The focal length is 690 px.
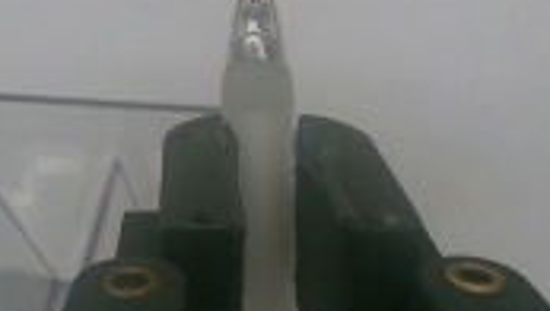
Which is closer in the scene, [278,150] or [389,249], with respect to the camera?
[389,249]

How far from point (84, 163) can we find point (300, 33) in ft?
0.495

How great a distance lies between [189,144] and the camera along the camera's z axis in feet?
0.331

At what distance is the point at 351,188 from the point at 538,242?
0.169 meters

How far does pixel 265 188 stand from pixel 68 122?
0.227 ft

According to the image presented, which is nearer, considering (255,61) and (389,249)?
(389,249)

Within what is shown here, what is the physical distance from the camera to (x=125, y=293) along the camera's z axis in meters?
0.071

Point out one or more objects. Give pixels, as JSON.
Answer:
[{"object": "clear pen", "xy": [262, 119]}]

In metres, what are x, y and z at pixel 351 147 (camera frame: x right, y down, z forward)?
(0.011, -0.001, 0.101)

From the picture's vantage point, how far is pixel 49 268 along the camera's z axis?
225mm

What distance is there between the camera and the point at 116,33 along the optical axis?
0.300 metres

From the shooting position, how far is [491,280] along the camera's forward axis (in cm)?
7.6

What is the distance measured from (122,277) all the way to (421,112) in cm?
21.0

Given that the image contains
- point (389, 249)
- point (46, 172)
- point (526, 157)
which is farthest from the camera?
point (526, 157)

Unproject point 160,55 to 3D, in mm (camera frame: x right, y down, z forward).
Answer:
(-49, -42, 292)

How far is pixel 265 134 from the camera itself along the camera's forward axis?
105 millimetres

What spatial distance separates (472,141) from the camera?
0.857 feet

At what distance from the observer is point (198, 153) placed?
9.8cm
